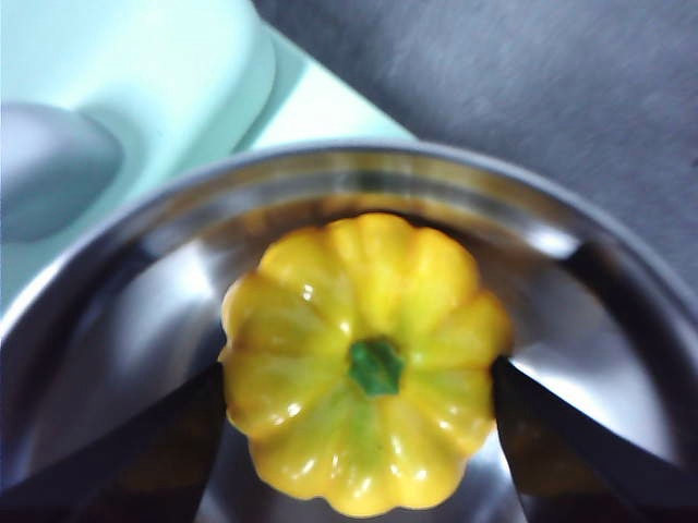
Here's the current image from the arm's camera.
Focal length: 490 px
Which has the larger distance to the camera, the spot at [81, 502] or the glossy yellow-orange ribbed pumpkin near [364, 435]?

the glossy yellow-orange ribbed pumpkin near [364, 435]

what depth is the spot at [57, 165] at
A rough figure will do.

118 millimetres

How much is the distance from the glossy yellow-orange ribbed pumpkin near [364, 435] to the spot at [433, 423]? A rough figure will do.

17 millimetres

Depth reading at the spot at [397, 488]? A rough figure will do.

115 millimetres

